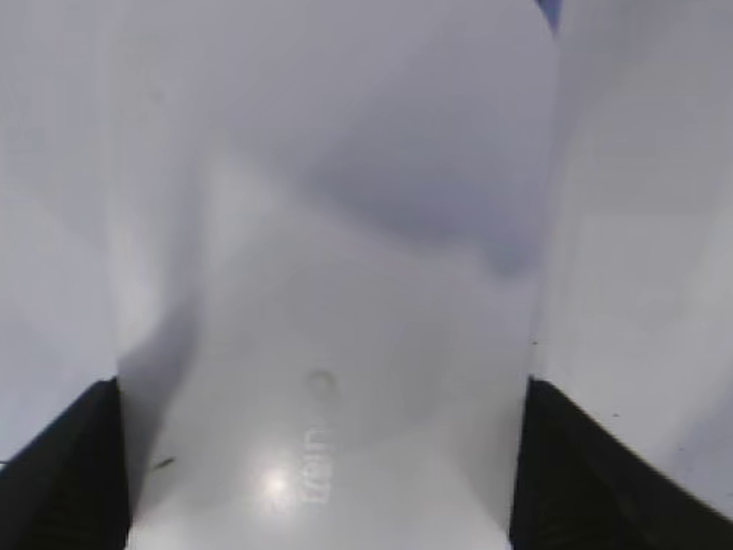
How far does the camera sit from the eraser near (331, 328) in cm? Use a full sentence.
The eraser near (331, 328) is at a depth of 10.7 cm.

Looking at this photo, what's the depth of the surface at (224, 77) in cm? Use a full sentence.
In this image, the depth of the surface at (224, 77) is roughly 9.4 cm.

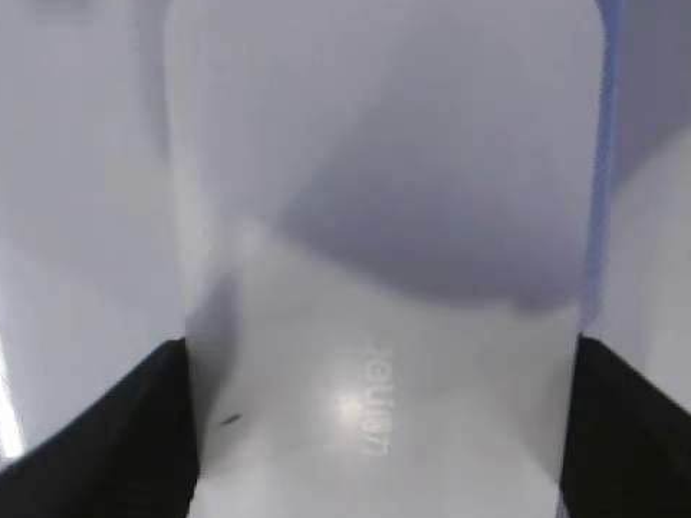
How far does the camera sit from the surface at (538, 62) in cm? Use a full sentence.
The surface at (538, 62) is at a depth of 9.3 cm.

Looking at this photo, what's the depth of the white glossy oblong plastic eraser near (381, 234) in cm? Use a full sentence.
In this image, the depth of the white glossy oblong plastic eraser near (381, 234) is roughly 10.1 cm.

